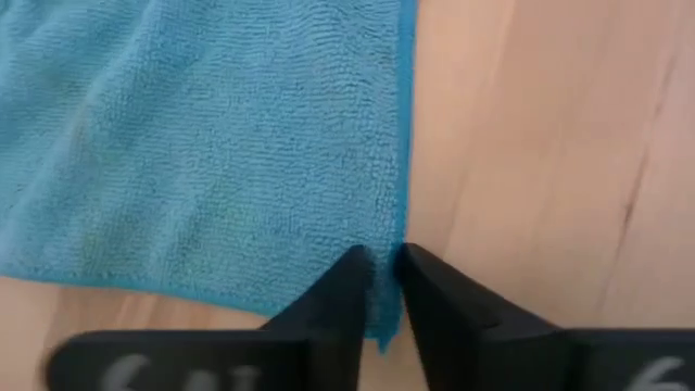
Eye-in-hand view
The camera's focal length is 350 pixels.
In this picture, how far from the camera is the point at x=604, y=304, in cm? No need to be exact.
That's 9 centimetres.

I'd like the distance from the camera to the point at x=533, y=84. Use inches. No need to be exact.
The point at x=533, y=84 sits about 4 inches away.

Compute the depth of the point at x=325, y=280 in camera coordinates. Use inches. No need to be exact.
I'd say 3 inches.

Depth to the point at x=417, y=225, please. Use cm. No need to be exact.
I'd estimate 10 centimetres.

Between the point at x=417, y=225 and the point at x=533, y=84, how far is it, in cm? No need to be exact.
About 5 centimetres, straight-line.

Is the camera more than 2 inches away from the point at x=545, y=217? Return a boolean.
True

